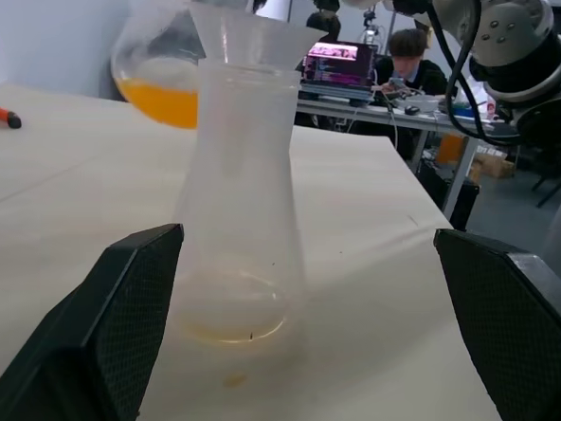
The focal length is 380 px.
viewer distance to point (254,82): 5.8 inches
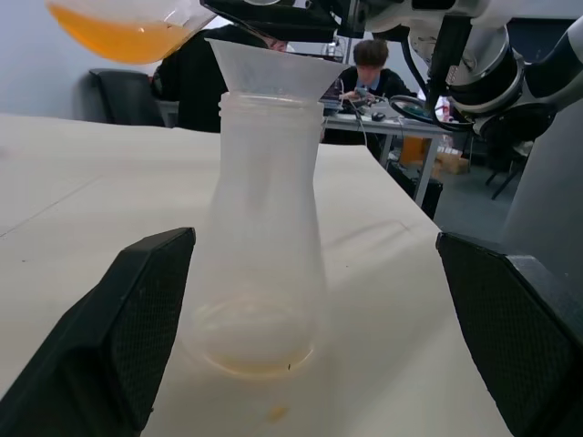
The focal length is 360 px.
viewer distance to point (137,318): 2.5 inches
